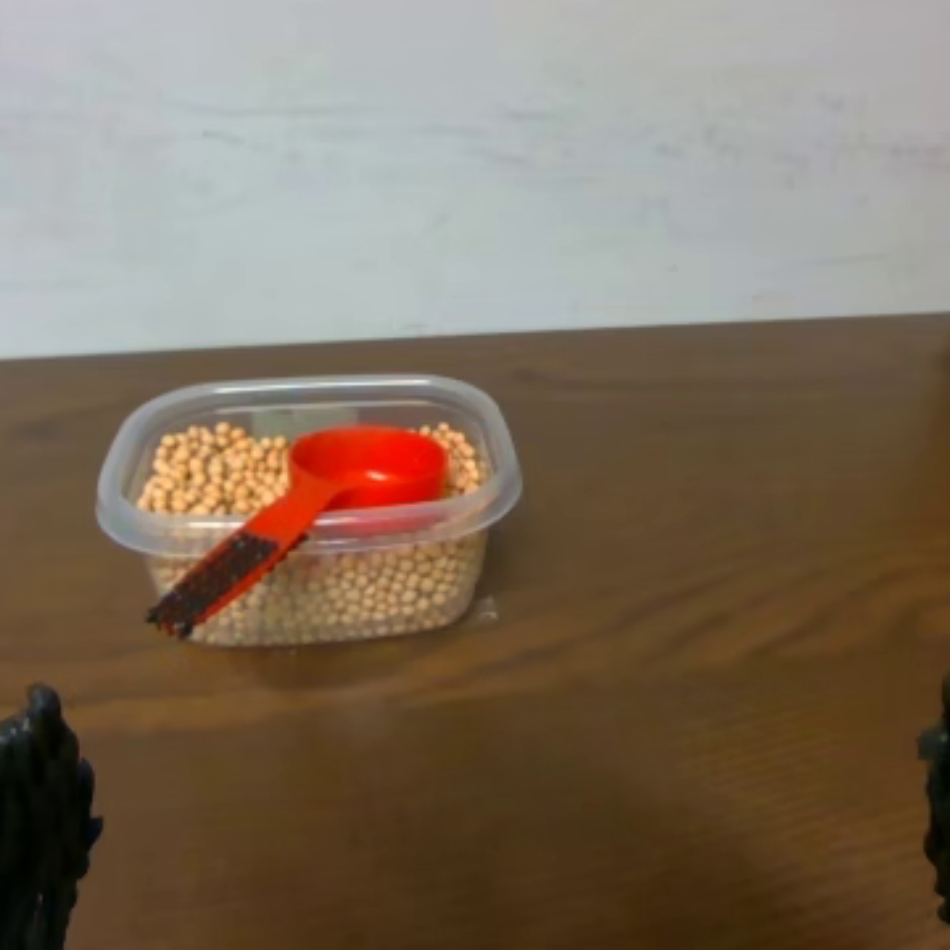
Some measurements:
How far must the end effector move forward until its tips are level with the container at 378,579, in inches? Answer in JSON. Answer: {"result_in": 8}
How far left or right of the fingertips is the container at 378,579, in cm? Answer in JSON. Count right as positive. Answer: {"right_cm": -4}
